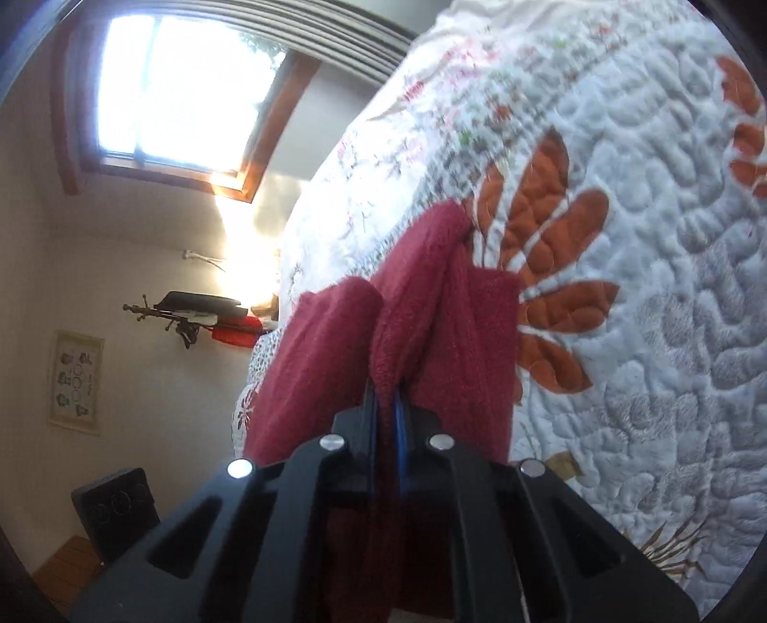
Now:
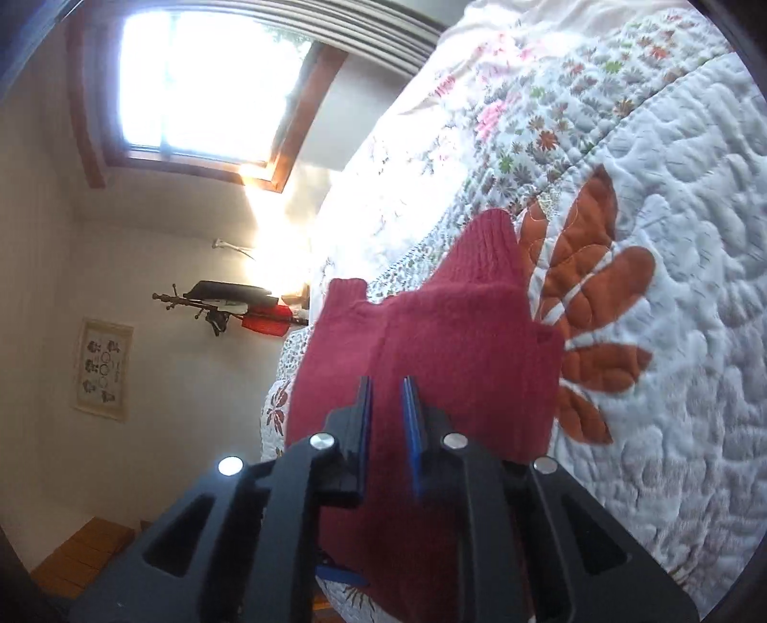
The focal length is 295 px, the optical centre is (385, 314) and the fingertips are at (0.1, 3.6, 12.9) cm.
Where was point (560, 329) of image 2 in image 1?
[522, 279]
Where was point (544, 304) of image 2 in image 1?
[504, 255]
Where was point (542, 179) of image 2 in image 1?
[498, 145]
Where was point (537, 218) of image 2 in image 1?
[495, 179]
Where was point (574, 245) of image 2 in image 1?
[530, 197]
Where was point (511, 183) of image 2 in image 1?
[470, 154]
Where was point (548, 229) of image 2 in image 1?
[505, 186]
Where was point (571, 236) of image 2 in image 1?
[527, 190]
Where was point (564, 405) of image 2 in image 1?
[535, 355]
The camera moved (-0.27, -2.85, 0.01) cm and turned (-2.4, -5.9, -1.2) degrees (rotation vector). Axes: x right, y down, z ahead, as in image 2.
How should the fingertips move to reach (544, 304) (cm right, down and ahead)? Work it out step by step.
In image 1: (504, 255)
Lens distortion: noticeable, but triangulation still works here
Without the rotation = (504, 255) rotated by (2.4, 5.9, 1.2) degrees = (544, 242)
Disparity in y = 242 - 304 = -62 px
Pixels from centre = 242 - 314 = -72 px
Depth = (focal length × move down - pixels from centre × move ahead) / disparity = (295 × (-2.85) - (-72) × 0.01) / (-62) = (-840.75 - (-0.72)) / (-62) = -840.03 / (-62) = 13.5 cm
Right of the camera ≈ 8.1 cm
Down from the camera ≈ -0.5 cm
Offset = (right, down, depth) - fingertips = (8.1, -0.5, 13.5) - (0.1, 3.6, 12.9) = (8.0, -4.1, 0.6) cm
If I closed now, would that point be between the fingertips? no
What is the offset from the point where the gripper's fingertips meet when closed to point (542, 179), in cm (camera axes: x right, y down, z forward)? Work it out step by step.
In image 1: (498, 145)
Lens distortion: too large to triangulate
Depth ≈ 12.5 cm
Right of the camera ≈ 8.1 cm
Down from the camera ≈ -7.0 cm
Offset = (right, down, depth) - fingertips = (8.1, -7.0, 12.5) - (0.1, 3.6, 12.9) = (8.0, -10.6, -0.4) cm
If I closed now, would that point be between the fingertips? no
